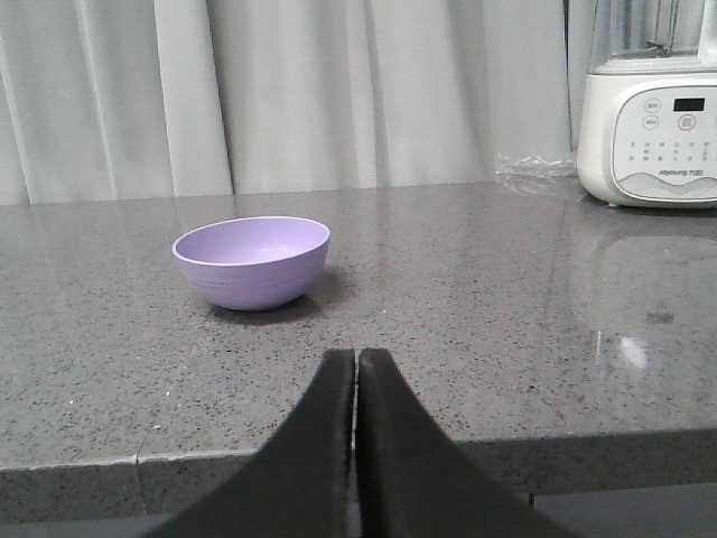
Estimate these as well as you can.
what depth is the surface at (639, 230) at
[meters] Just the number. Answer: 0.636
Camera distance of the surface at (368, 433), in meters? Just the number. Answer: 0.092
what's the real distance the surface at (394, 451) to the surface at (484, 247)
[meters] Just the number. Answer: 0.547
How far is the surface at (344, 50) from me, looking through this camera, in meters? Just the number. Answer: 0.865
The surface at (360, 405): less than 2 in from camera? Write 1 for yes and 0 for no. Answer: 0
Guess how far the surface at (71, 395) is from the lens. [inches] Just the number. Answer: 14.5
